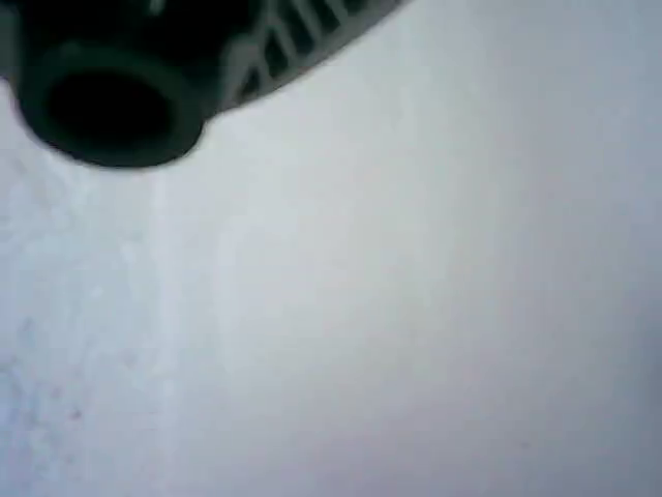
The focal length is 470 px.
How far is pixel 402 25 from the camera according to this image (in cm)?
24.3

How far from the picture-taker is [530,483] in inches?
10.85

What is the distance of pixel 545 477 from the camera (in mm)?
275

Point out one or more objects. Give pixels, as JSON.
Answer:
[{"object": "black sleeve", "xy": [109, 104]}]

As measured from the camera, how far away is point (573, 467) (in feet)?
0.896
